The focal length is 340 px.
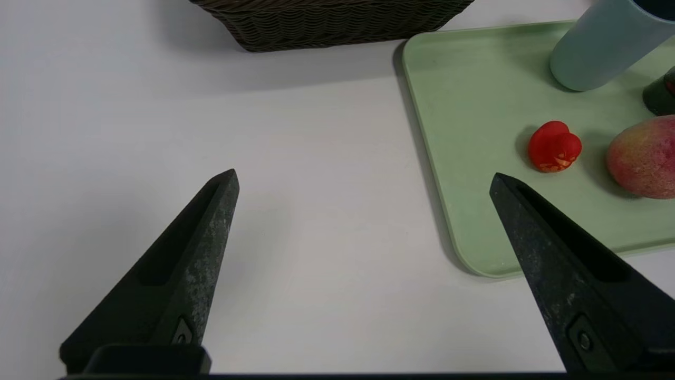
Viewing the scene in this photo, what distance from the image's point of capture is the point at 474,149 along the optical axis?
0.343m

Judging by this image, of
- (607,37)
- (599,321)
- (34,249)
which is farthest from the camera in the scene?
(607,37)

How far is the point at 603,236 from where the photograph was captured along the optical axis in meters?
0.320

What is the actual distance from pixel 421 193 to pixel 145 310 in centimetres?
28.5

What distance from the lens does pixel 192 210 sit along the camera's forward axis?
9.9 cm

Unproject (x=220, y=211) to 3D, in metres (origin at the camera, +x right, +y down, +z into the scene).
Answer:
(-0.036, 0.006, 0.105)

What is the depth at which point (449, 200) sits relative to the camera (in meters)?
0.322

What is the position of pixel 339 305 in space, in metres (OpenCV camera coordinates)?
(0.003, 0.095, 0.287)

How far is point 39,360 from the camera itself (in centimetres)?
25.9

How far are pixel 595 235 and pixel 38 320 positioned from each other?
0.490 metres

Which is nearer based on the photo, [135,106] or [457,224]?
[457,224]

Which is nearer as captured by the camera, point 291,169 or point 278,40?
point 291,169

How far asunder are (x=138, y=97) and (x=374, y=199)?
258 millimetres

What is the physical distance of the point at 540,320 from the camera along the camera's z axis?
0.958ft

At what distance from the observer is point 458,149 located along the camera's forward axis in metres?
0.342

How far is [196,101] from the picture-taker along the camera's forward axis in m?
0.344

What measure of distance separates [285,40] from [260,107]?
0.076m

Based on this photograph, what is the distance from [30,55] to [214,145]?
223 millimetres

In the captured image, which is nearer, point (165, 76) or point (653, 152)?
point (653, 152)

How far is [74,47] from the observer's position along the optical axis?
35.7 centimetres

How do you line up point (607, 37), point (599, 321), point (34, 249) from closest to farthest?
point (599, 321), point (34, 249), point (607, 37)

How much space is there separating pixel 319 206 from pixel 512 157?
202 millimetres

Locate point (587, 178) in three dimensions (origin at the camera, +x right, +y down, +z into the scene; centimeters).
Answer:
(25.3, -1.4, 34.0)
